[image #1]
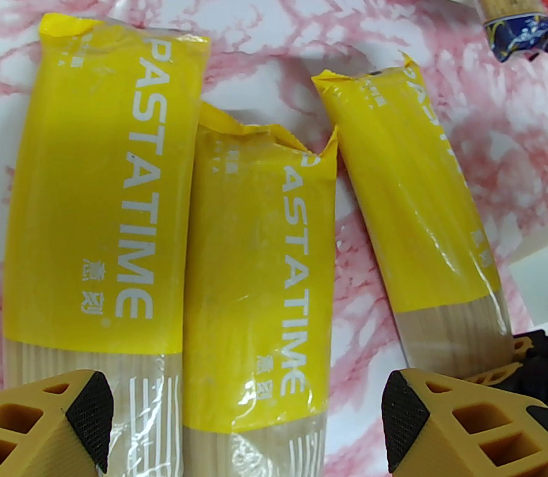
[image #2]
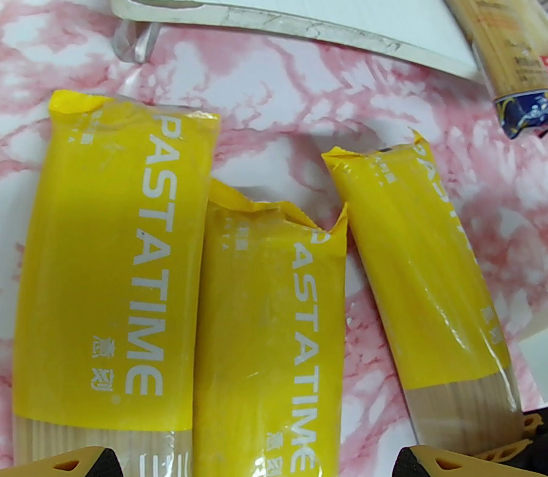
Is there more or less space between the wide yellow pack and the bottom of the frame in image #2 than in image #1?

less

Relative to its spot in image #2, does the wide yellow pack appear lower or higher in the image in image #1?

higher

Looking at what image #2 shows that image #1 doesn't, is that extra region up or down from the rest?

up

